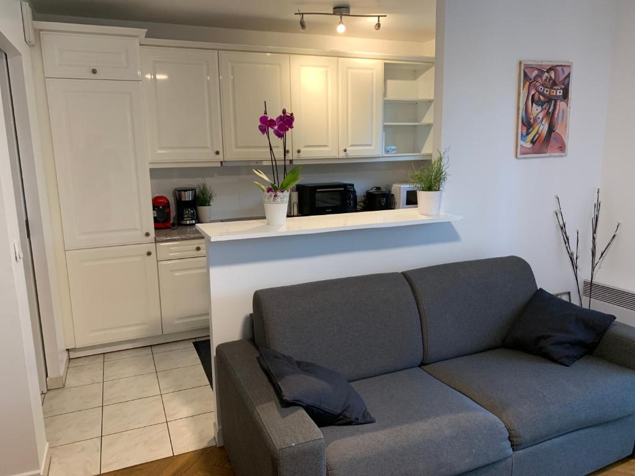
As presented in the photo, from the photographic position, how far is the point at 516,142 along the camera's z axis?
3016 millimetres

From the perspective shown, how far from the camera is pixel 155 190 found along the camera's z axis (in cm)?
398

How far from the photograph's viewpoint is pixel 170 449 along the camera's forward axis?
8.08 feet

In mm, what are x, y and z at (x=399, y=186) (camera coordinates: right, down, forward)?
(768, -482, 4457)

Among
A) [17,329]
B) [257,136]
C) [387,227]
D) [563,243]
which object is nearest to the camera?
[17,329]

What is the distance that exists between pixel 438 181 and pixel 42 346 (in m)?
2.67

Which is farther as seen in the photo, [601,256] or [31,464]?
[601,256]

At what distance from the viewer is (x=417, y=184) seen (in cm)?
288

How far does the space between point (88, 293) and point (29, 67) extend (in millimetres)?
1549

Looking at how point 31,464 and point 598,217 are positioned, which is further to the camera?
point 598,217

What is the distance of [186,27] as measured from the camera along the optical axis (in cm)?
393

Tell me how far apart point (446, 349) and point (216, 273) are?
1.23m

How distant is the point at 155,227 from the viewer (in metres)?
3.84

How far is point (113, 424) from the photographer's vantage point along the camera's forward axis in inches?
105

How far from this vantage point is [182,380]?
3172mm

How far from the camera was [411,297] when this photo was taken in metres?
2.42

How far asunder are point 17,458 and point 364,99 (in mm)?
3558

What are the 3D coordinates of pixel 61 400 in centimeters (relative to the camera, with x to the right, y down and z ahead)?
(-159, 101, 295)

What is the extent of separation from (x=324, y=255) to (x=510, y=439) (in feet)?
4.03

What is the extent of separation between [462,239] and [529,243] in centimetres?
58

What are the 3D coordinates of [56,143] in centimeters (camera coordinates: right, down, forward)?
(-176, -64, 319)

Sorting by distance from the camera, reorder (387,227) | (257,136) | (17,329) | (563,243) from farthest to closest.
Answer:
(257,136), (563,243), (387,227), (17,329)

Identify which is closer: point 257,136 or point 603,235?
point 603,235
